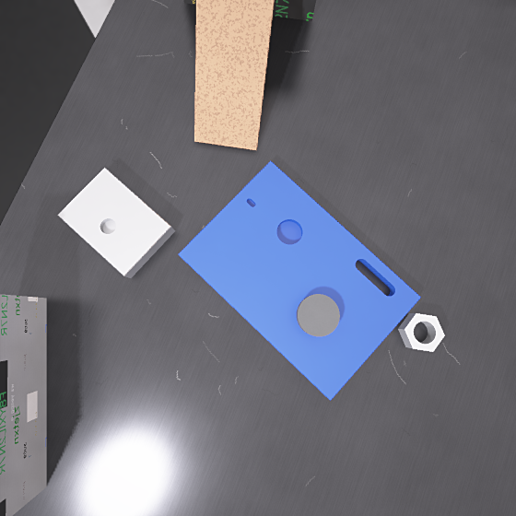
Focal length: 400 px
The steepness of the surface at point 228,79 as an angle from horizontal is 46 degrees.
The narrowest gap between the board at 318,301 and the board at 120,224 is 1.7cm.
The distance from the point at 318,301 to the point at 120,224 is 15.6cm.
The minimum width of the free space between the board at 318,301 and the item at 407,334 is 0.4cm.
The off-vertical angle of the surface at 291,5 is 0 degrees.
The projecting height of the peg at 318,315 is 0.9cm.
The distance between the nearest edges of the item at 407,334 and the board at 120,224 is 18.7cm.
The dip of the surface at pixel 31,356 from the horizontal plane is 90 degrees.
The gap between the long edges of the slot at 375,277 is 0.9cm.
